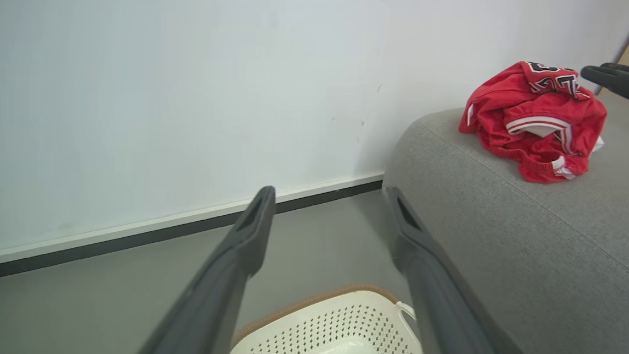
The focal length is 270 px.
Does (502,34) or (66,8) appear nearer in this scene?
(66,8)

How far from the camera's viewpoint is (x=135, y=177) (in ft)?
1.78

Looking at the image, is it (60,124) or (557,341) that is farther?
(60,124)

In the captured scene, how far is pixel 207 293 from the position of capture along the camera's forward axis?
0.230ft

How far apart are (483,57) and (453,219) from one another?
540 millimetres

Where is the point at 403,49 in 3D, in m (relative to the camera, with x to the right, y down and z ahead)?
(0.214, -0.303, 0.626)

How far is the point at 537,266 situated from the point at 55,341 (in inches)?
32.05

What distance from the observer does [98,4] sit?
0.39m

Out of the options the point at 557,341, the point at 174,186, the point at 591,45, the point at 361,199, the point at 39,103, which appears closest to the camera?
the point at 557,341

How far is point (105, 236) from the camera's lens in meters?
0.57

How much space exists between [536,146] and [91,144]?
2.546ft

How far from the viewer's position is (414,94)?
71.5 cm

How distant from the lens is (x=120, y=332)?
47.0cm

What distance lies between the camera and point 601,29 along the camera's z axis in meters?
0.89

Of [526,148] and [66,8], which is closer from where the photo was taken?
[66,8]

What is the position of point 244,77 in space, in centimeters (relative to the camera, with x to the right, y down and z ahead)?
(-13.4, -19.1, 52.4)

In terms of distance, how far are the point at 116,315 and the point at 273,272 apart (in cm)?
30.6

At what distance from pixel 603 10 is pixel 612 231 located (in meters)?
1.05

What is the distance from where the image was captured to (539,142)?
1.369ft

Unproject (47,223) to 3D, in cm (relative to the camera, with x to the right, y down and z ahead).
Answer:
(-52.4, 9.1, 51.4)

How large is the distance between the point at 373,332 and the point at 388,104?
21.24 inches

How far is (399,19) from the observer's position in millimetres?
580

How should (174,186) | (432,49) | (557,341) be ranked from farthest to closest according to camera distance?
(432,49)
(174,186)
(557,341)
